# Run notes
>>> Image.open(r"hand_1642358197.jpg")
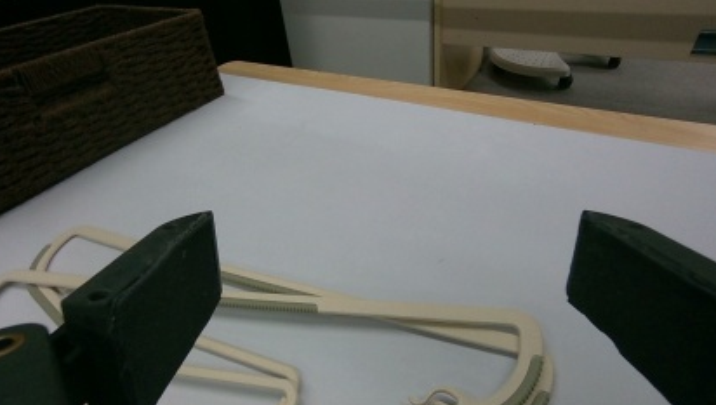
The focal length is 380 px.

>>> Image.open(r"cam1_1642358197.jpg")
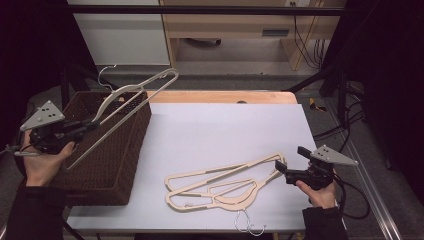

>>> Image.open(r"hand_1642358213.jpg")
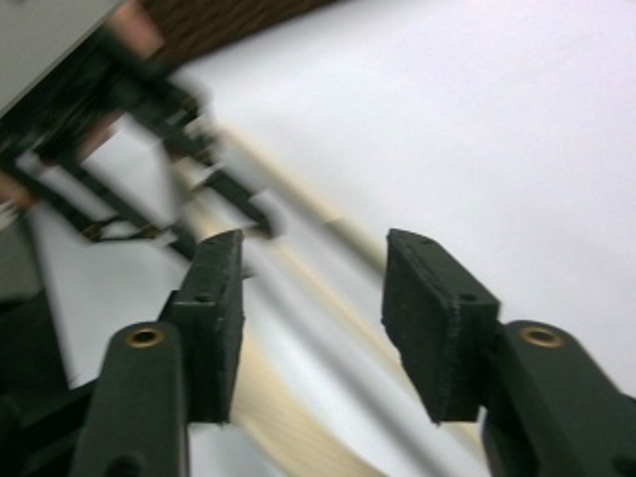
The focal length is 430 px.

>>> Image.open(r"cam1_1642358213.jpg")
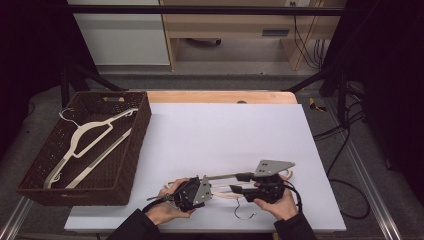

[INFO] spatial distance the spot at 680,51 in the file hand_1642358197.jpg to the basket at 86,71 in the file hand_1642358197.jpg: 57.0 in
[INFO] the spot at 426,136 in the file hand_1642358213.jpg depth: 11.4 in
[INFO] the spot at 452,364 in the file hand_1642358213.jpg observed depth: 3.0 in
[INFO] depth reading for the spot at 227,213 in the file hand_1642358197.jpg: 13.8 in
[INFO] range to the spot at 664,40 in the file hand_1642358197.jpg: 43.3 in
